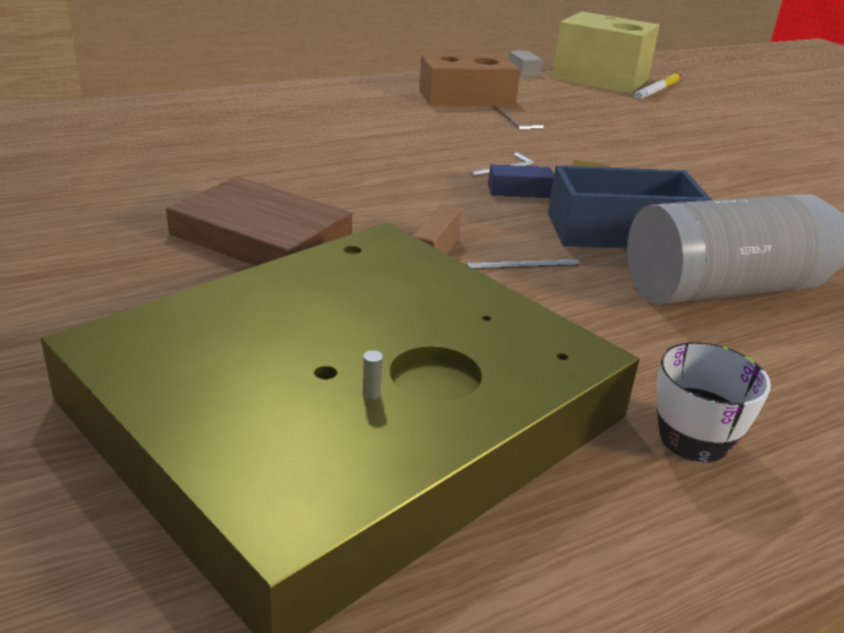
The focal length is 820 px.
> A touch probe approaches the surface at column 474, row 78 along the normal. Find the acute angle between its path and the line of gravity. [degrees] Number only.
90
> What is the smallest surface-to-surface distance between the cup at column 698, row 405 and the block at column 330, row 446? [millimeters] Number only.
10
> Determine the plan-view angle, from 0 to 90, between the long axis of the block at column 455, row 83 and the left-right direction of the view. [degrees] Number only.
12
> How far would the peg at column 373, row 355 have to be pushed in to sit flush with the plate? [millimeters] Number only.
20
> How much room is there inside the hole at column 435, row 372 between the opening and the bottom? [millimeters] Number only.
7
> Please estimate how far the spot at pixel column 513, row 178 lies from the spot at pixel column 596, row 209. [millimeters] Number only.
92
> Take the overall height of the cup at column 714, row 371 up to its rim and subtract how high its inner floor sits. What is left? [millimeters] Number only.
37
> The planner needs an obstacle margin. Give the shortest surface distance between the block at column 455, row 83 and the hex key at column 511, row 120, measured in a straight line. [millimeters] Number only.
5
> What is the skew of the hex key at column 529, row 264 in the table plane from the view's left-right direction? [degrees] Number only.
11
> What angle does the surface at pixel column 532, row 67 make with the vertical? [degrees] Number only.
0
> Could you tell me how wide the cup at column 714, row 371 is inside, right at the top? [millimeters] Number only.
45
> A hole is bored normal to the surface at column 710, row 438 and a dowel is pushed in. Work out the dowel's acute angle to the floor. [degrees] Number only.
13
